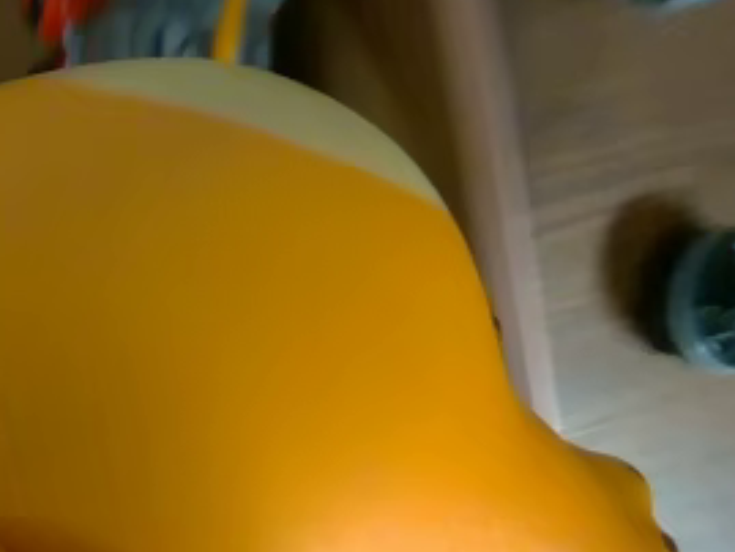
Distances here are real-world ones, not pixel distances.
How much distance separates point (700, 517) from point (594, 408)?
2.70 inches

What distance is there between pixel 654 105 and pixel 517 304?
0.18 m

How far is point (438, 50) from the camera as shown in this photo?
0.20 meters

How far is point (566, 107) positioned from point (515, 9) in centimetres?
3.9

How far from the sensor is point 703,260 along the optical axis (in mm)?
335

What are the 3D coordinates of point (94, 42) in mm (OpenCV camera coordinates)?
(-60, -52, 190)

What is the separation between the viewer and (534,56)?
0.33 m

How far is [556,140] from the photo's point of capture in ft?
1.09

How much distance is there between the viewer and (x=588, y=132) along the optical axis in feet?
1.12

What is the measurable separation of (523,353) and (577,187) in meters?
0.15

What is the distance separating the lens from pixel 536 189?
33.0 cm

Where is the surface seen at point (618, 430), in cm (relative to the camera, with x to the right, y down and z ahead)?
(9.0, 5.7, 34.9)

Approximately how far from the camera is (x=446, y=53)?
7.75 inches

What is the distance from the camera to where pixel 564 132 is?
335mm

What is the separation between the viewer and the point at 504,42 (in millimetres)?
323

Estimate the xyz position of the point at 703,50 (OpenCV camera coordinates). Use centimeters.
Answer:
(12.2, -8.4, 36.5)
